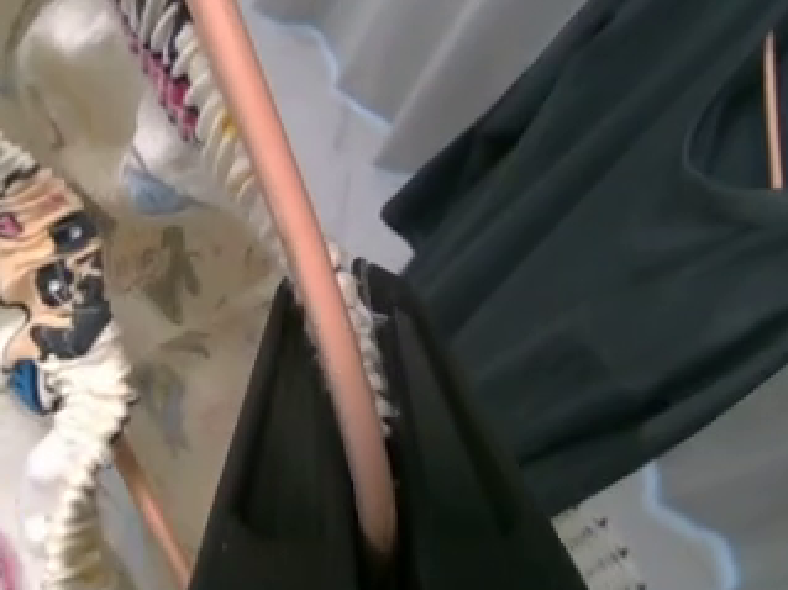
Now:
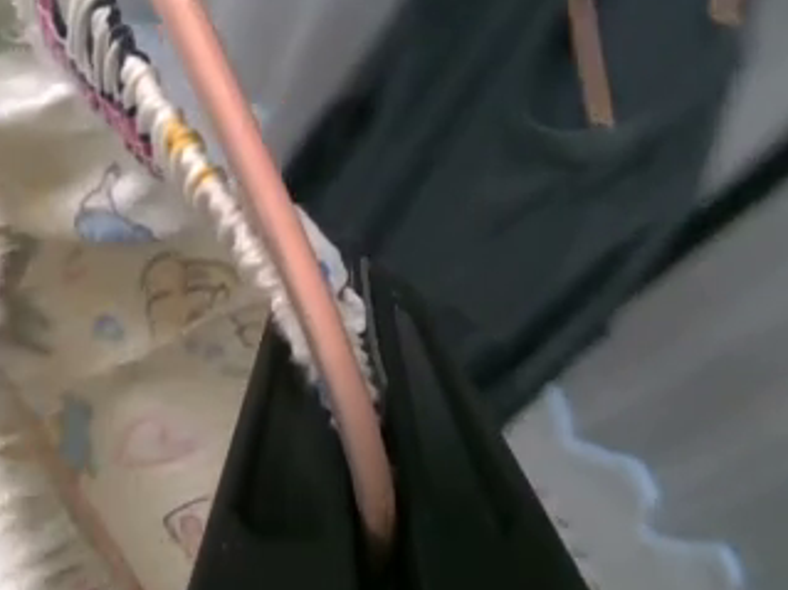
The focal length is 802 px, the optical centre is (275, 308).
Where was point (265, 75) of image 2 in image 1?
[397, 99]
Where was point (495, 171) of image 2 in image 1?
[647, 218]
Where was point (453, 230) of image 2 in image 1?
[591, 272]
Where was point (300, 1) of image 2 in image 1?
[447, 20]
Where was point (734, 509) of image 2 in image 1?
out of view
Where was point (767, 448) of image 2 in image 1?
out of view
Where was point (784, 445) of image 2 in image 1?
out of view
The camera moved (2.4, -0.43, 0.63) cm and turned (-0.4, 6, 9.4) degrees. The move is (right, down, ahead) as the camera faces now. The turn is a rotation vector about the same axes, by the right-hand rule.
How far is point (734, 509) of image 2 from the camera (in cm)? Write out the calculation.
Same point in image 1: out of view, so can't triangulate
Estimated depth ≈ 134.2 cm
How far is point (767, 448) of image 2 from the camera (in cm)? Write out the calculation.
Same point in image 1: out of view, so can't triangulate
Estimated depth ≈ 124.1 cm
